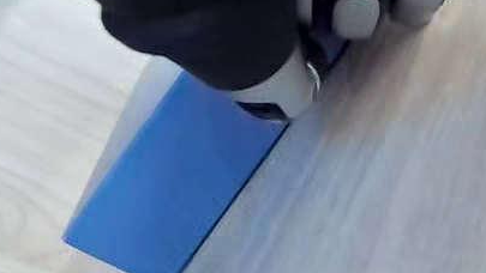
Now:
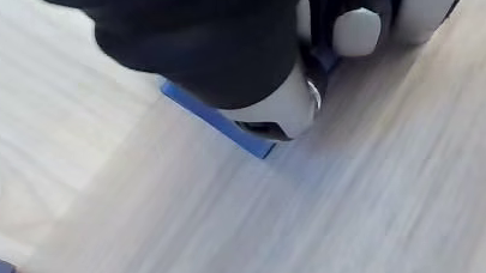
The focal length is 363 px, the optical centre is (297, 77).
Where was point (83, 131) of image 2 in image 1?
[93, 159]
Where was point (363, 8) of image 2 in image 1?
moved
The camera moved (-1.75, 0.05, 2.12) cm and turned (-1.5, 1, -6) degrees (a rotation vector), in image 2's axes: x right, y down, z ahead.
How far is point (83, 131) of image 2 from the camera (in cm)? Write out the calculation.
Match in image 1: (93, 159)
Lens distortion: small
With the camera's turn undone = (93, 159) rotated by (1.5, -1, 6) degrees = (79, 128)
Parallax in x = 79 - 83 = -4 px, too small to triangulate
Estimated depth: about 33.3 cm
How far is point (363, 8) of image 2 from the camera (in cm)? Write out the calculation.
Match in image 1: it moved, so can't triangulate
Estimated depth: about 10.2 cm
